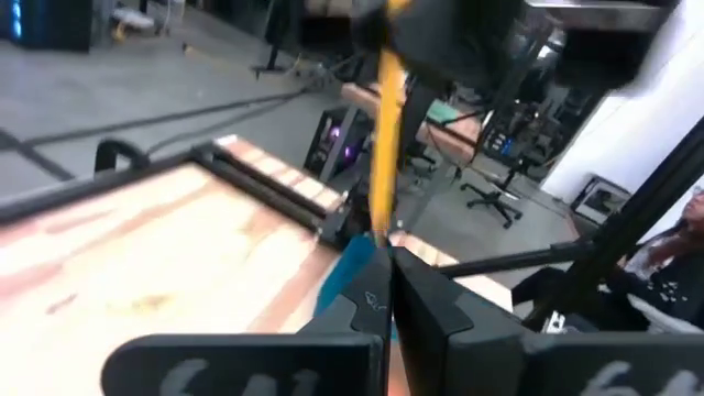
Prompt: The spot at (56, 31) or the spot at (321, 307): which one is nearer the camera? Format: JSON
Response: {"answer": "spot at (321, 307)"}

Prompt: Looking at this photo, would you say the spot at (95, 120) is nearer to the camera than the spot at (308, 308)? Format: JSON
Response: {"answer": false}

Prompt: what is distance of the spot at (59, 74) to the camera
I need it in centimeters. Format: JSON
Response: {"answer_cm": 263.7}

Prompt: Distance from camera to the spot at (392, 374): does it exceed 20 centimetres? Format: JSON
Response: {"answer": true}

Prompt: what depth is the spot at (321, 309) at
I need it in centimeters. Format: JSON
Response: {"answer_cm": 49.6}

